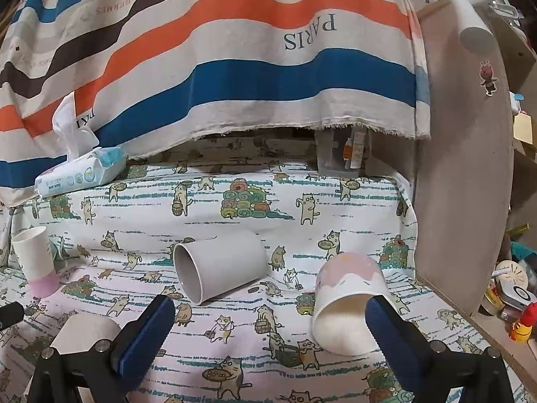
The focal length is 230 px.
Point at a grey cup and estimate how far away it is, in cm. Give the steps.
Position in the image: (221, 269)
Edge pixels: (210, 239), (232, 289)
Apparent size = sqrt((232 - 210)**2 + (289 - 239)**2) = 55 px
Physical size ~ 7.1 cm
Depth = focal length * physical size / apparent size = 230 * 7.1 / 55 = 29.7 cm
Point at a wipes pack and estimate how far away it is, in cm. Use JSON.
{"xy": [79, 172], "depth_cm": 30.2}
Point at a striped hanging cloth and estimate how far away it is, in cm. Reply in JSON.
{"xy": [232, 51], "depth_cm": 25.2}
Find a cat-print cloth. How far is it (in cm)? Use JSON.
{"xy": [256, 389], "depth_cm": 16.3}
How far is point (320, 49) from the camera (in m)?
0.249
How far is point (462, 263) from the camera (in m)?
0.247
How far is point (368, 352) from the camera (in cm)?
20.2
